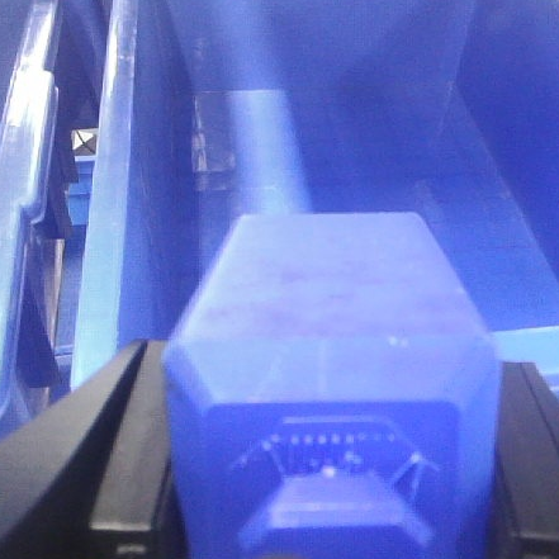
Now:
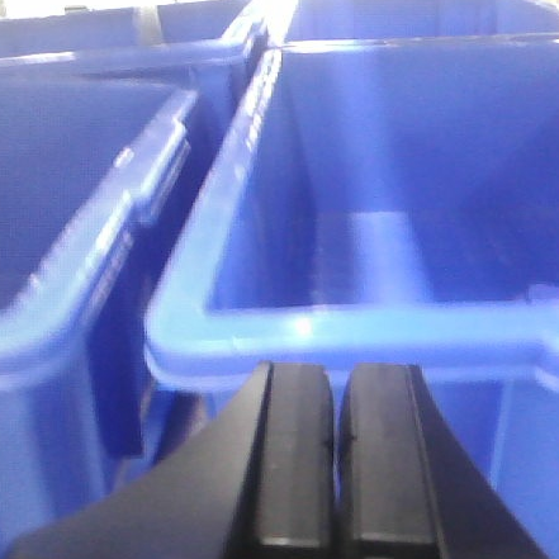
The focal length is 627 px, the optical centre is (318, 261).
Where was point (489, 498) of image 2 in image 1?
on the gripper
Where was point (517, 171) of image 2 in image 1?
[389, 51]
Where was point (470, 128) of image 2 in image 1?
[345, 9]
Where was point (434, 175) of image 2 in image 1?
[310, 55]
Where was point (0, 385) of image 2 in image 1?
out of view
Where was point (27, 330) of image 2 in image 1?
out of view
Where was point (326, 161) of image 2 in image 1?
[200, 42]
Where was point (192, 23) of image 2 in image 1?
out of view
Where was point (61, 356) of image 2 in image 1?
[0, 410]
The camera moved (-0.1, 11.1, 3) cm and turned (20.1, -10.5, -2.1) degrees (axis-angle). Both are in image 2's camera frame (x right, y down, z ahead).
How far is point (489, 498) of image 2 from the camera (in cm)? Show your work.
Same point in image 1: it moves with the camera, so can't triangulate
Depth by eye ~ 7.9 cm
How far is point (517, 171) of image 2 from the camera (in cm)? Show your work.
Same point in image 1: (389, 51)
Lens distortion: small
Without the rotation = (389, 51) rotated by (-20.1, 10.5, 2.1) degrees = (507, 280)
Parallax in y = 280 - 171 = 109 px
Pixels from centre = 280 - 261 = 19 px
Depth = (focal length * move down - pixels from centre * move ahead) / parallax = (627 * 11.1 - 19 * 3) / 109 = (6959.7 - 57) / 109 = 6902.7 / 109 = 63.3 cm
